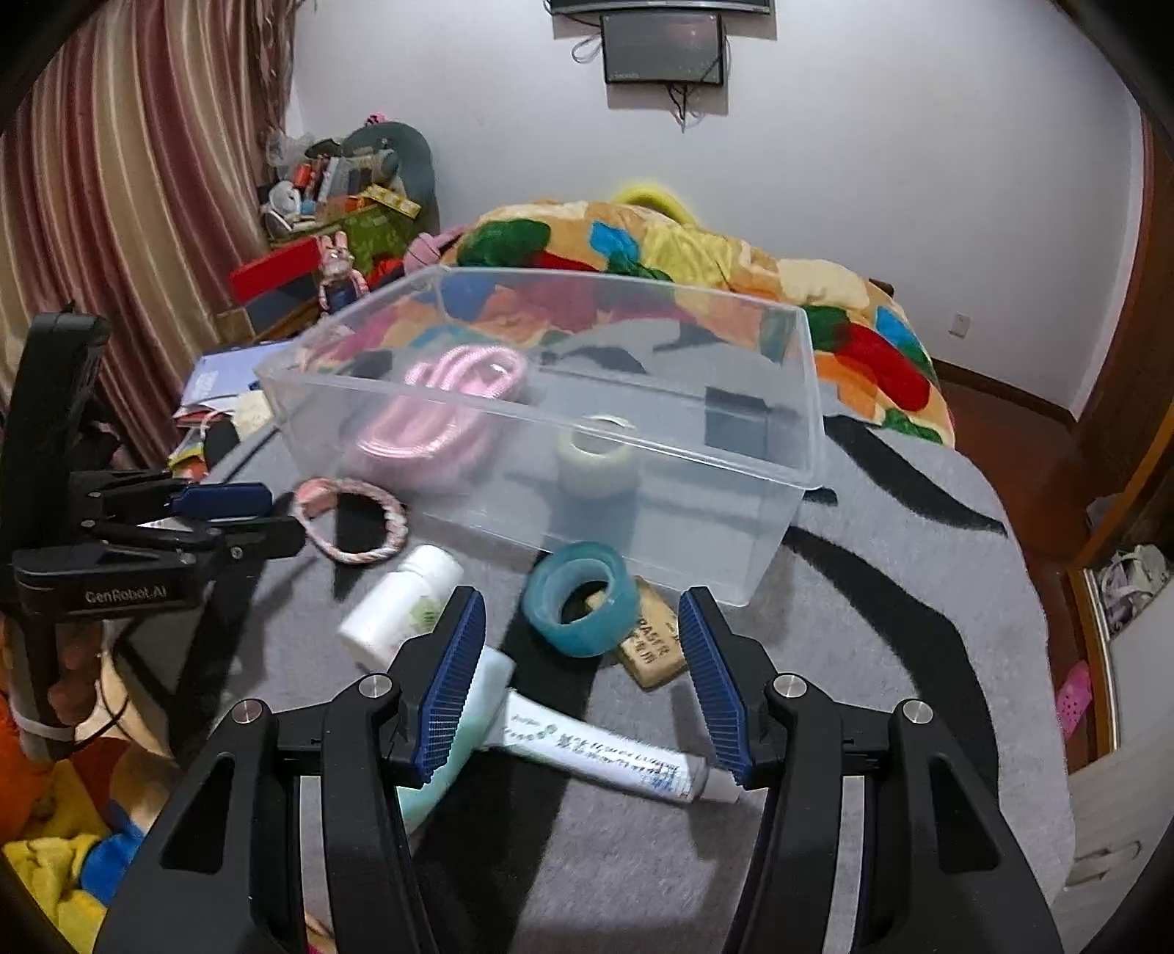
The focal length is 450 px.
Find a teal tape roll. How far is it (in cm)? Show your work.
Pixel: (577, 564)
Opposite edges: (545, 637), (622, 560)
Apparent span = sqrt((622 - 545)^2 + (637 - 560)^2) = 109 px
True span ≈ 3.7 cm
Depth = focal length * true span / apparent span = 450 * 3.7 / 109 = 15.3 cm
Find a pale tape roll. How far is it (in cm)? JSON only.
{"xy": [596, 468], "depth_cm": 14.7}
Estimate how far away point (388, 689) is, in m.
0.07
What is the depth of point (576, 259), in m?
0.68
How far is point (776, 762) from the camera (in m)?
0.06
